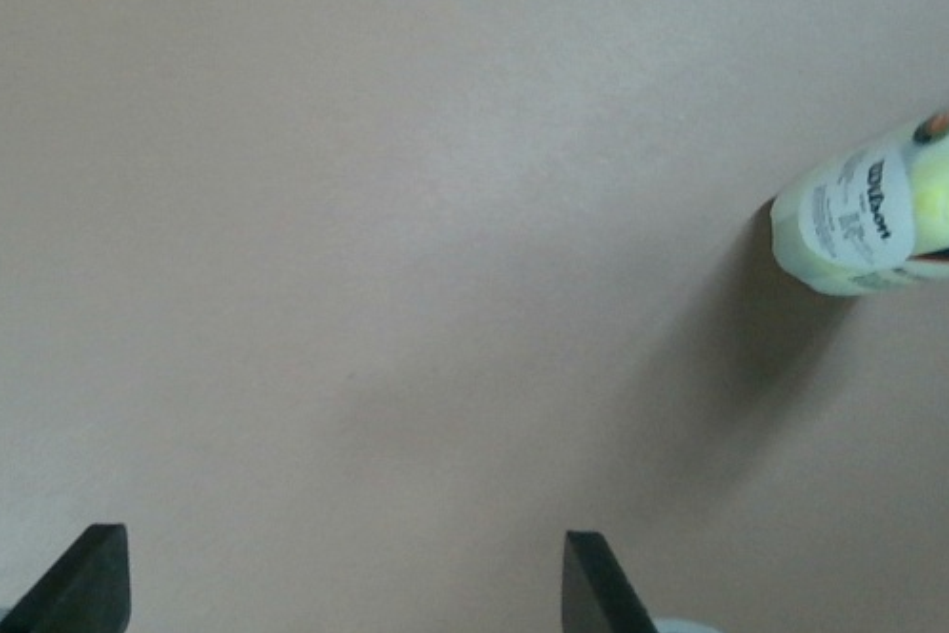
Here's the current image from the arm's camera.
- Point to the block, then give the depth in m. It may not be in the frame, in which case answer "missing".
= missing
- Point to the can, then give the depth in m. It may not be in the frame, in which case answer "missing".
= [883, 208], 0.326 meters
